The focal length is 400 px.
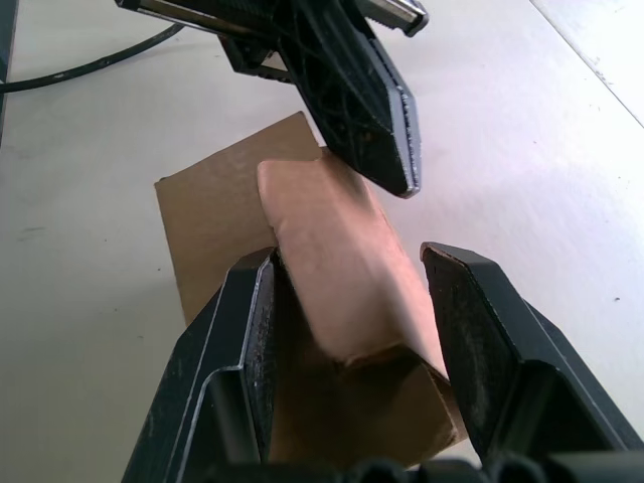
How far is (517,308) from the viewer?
6.7 cm

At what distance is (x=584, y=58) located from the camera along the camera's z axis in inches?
10.32

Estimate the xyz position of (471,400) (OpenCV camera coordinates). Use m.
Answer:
(0.027, 0.029, 0.075)

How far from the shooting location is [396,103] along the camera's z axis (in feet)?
0.341

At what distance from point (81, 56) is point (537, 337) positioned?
265 millimetres

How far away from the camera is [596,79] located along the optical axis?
25.0 centimetres

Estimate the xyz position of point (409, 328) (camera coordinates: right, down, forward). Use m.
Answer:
(0.017, 0.018, 0.085)

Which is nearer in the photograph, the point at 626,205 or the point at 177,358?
the point at 177,358

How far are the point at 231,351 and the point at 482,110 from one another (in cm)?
21.7

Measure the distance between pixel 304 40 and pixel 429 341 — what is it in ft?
0.282

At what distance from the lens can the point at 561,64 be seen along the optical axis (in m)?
0.254

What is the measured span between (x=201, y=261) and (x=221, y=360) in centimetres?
4.5

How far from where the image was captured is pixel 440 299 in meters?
0.090

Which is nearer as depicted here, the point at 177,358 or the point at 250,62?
the point at 177,358

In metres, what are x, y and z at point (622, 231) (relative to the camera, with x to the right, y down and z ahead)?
(0.146, -0.007, 0.196)

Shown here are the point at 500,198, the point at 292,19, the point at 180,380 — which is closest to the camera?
the point at 180,380

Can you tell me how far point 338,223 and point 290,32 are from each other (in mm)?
58

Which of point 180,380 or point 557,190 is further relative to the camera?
point 557,190

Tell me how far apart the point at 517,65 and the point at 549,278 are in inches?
5.82

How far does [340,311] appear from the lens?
3.28 inches

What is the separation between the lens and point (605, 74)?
0.254m

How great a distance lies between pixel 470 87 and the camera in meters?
0.236

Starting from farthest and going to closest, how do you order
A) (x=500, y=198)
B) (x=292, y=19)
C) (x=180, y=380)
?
(x=500, y=198) > (x=292, y=19) > (x=180, y=380)
